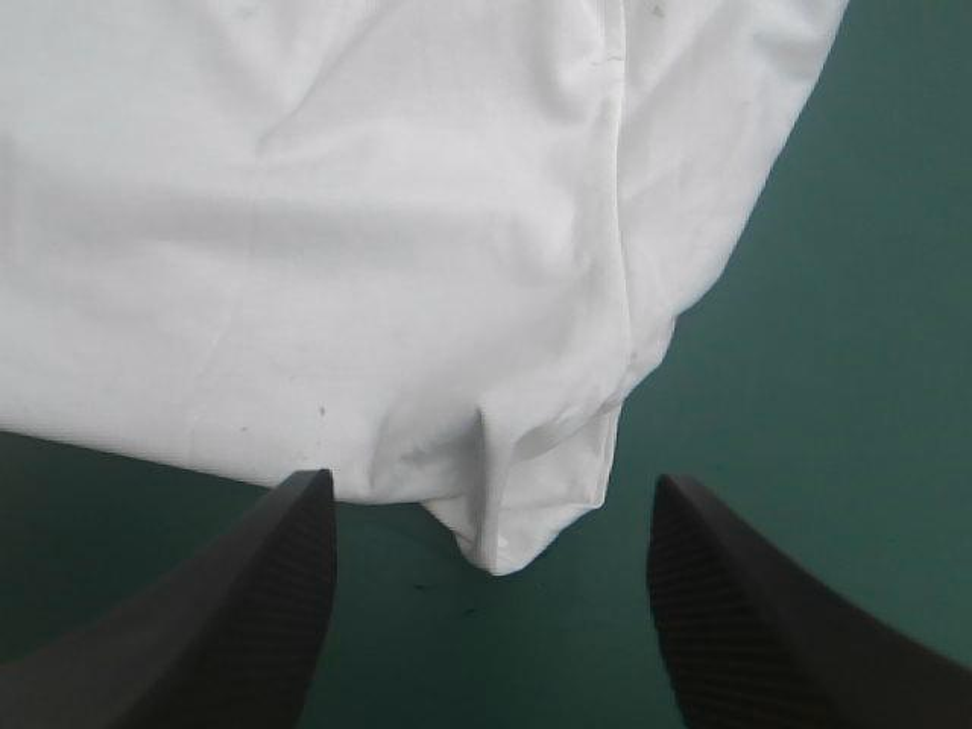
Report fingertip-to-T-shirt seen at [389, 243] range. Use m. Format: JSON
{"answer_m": 0.158}
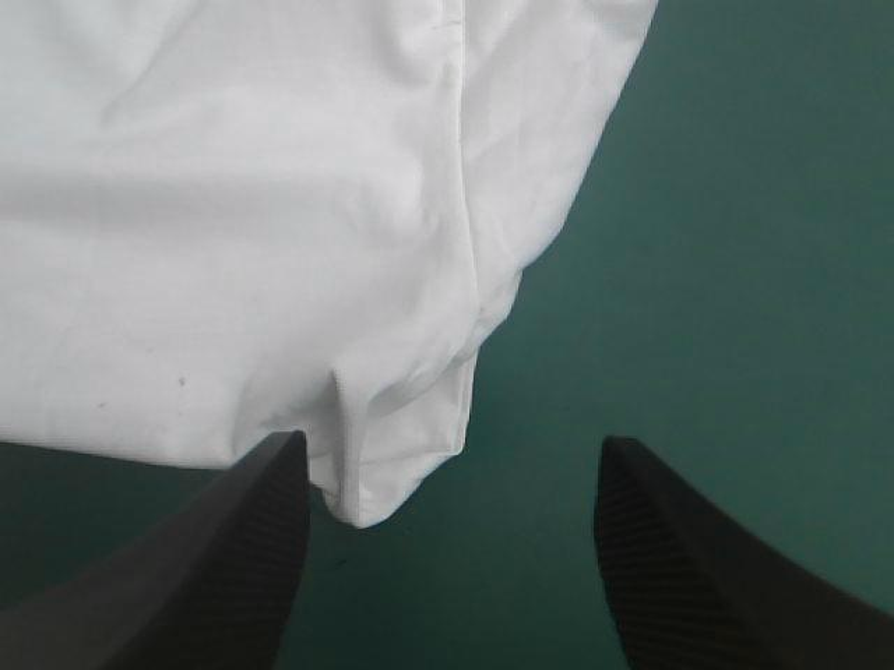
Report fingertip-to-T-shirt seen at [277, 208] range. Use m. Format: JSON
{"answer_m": 0.154}
